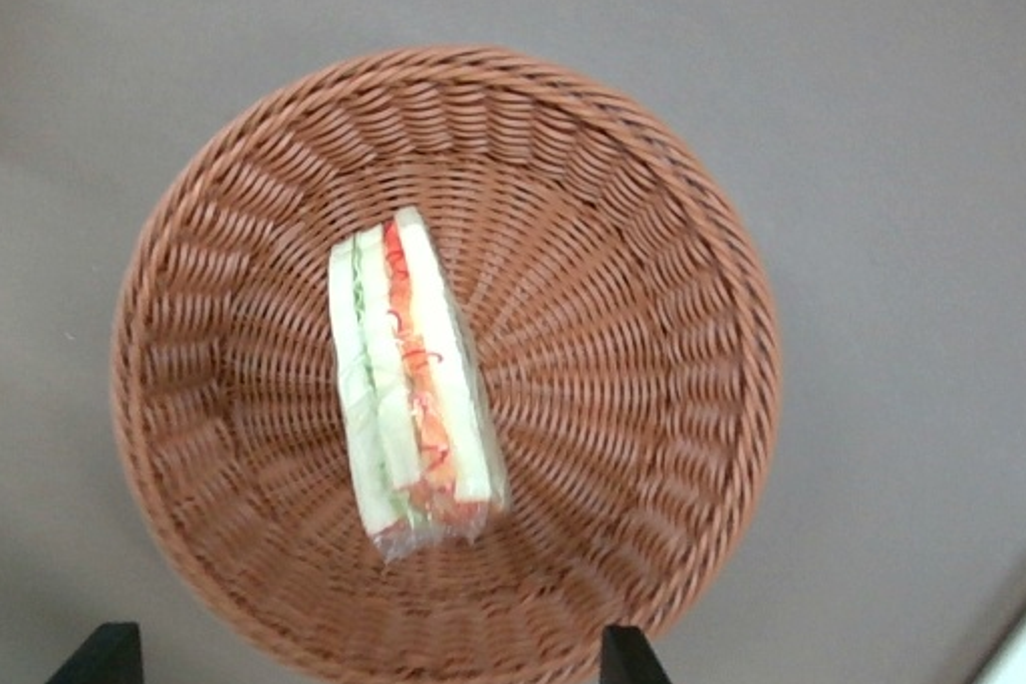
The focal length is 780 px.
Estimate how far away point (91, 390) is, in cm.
40.4
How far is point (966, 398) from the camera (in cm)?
38.2
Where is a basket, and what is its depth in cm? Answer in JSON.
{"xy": [633, 358], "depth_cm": 37.4}
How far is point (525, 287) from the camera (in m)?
0.365
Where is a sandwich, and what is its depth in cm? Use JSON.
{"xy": [416, 388], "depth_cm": 29.4}
